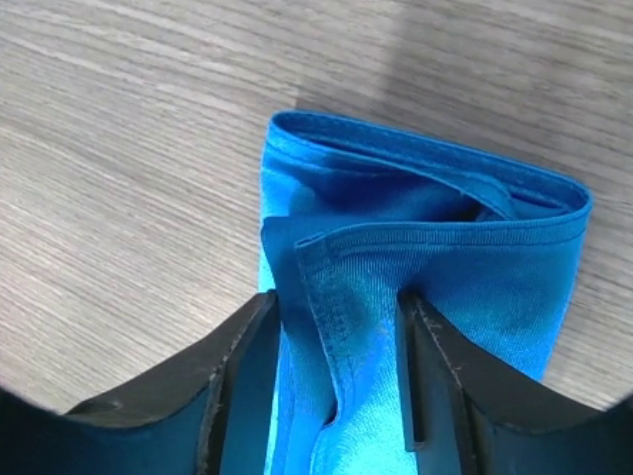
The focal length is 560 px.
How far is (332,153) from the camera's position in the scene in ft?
0.459

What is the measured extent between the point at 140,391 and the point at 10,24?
174mm

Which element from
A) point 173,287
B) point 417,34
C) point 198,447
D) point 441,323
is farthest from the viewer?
point 173,287

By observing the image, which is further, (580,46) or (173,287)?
(173,287)

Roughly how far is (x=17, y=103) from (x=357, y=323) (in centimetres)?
15.8

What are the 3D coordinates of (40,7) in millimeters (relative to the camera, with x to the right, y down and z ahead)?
(-93, -77, 193)

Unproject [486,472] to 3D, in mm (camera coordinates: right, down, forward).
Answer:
(19, 26, 61)

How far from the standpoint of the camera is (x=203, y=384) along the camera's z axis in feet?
0.283

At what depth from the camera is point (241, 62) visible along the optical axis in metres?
0.165

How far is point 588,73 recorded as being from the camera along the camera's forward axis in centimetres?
12.5

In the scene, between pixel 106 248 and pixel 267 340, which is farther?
pixel 106 248

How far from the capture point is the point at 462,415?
0.244ft

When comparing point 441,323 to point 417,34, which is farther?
point 417,34

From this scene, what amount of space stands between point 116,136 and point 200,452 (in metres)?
0.148

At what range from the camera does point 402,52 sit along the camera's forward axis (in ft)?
0.468

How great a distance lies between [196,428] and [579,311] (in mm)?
111

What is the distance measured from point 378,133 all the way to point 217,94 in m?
0.057

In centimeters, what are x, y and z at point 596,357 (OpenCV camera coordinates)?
(7.6, 3.3, 14.7)

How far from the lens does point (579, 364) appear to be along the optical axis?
14.9 centimetres

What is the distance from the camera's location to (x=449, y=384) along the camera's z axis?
0.280ft

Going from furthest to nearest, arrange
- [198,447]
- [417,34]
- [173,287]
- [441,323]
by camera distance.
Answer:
1. [173,287]
2. [417,34]
3. [441,323]
4. [198,447]

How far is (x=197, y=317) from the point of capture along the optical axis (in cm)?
21.1

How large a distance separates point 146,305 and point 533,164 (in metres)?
0.154
